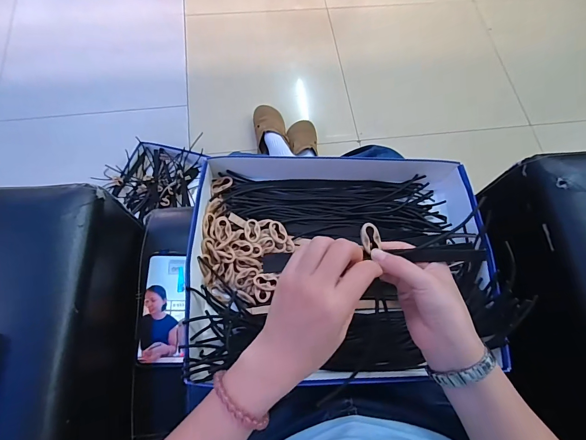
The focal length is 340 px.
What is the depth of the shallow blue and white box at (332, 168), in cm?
43.0
